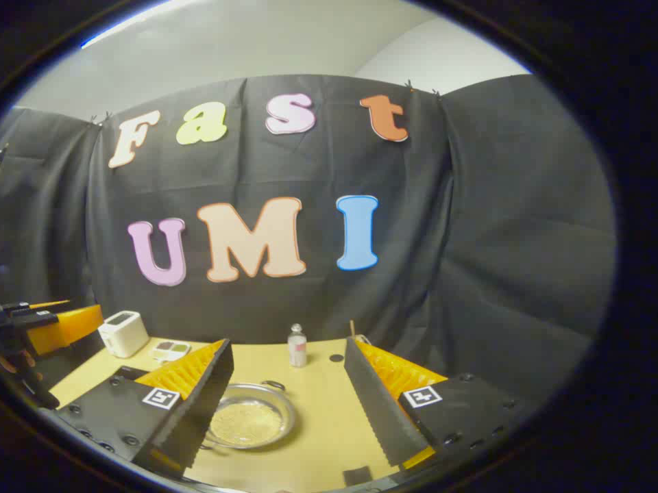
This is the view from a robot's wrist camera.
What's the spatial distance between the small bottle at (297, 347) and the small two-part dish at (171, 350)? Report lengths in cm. 52.6 centimeters
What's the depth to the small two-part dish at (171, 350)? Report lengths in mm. 615 millimeters
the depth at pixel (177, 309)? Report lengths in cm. 69.2 centimeters
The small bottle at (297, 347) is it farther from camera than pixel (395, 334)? No
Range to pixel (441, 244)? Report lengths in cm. 87.8 centimeters
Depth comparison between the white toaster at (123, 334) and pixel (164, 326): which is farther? Pixel (164, 326)
